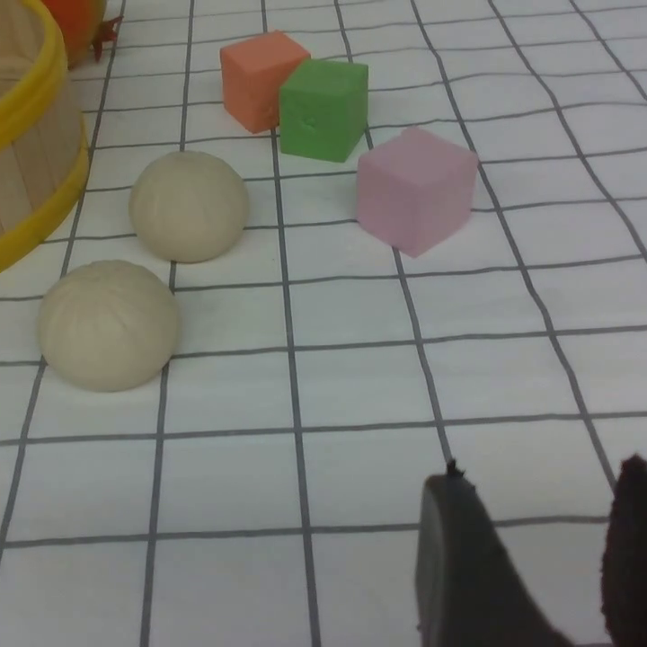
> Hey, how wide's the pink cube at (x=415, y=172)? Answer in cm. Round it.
about 5 centimeters
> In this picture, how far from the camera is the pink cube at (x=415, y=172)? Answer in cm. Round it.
about 32 centimeters
